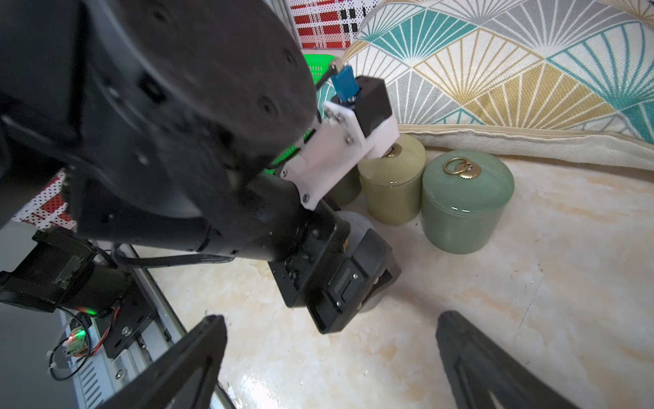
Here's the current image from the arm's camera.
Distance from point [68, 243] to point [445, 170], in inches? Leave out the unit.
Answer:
18.1
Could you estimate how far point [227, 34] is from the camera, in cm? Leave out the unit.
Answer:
6.6
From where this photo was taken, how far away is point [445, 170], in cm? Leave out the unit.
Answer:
23.1
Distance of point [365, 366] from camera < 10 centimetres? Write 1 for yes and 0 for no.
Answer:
0
